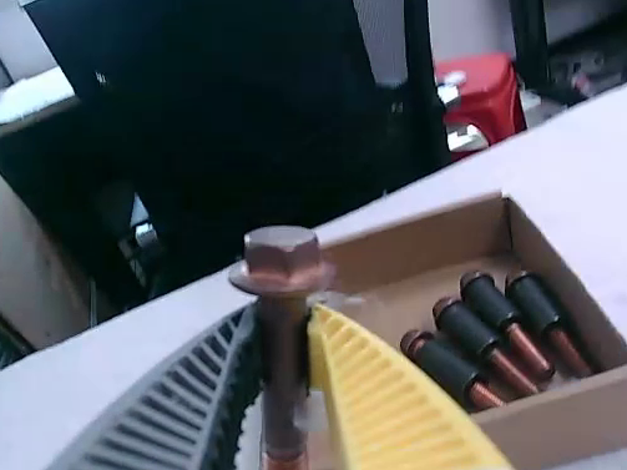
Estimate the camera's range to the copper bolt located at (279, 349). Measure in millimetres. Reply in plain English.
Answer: From where the picture was taken, the copper bolt located at (279, 349) is about 125 mm away.
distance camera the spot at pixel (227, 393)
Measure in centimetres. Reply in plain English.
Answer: The spot at pixel (227, 393) appears at a camera distance of 10.3 cm.
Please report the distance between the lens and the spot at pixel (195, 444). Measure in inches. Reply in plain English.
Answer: In camera coordinates, the spot at pixel (195, 444) has a depth of 3.5 in.
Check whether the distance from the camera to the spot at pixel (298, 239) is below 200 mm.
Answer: Yes
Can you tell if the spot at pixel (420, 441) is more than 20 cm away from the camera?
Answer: No
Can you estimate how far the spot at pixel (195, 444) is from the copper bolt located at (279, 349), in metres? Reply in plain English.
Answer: The 3D distance between the copper bolt located at (279, 349) and the spot at pixel (195, 444) comes to 0.038 m.
